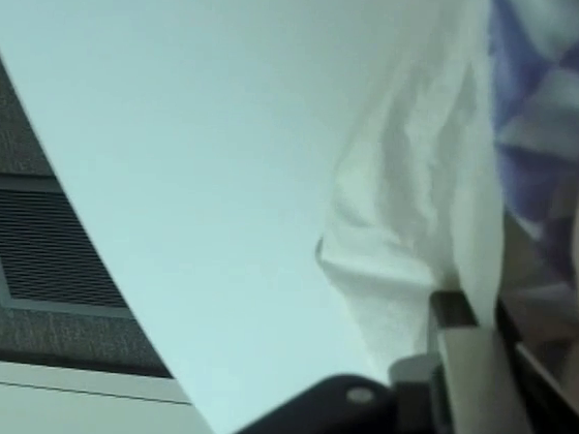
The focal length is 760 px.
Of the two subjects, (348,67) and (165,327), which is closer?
(348,67)

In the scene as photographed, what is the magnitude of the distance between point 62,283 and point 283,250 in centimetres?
110.4

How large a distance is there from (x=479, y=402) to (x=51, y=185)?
111.8 cm

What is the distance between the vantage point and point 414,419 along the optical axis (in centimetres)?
12.1

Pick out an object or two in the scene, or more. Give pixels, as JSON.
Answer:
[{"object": "white bag", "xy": [399, 239]}]

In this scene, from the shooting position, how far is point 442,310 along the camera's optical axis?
15.7 cm

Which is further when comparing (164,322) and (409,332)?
(164,322)

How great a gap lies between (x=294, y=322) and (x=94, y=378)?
3.886ft

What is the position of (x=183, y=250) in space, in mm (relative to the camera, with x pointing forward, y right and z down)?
(220, -30, 10)

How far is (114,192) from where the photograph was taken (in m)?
0.22

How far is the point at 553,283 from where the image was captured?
138 mm

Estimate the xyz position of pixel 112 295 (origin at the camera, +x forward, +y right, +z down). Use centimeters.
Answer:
(123.9, -28.5, 12.7)

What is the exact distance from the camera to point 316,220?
20.3 centimetres

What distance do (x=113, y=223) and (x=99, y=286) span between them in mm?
1049

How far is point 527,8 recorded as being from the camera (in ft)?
0.38

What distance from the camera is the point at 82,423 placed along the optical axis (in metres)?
1.38

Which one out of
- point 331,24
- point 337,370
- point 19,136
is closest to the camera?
point 331,24

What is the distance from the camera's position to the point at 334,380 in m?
0.12
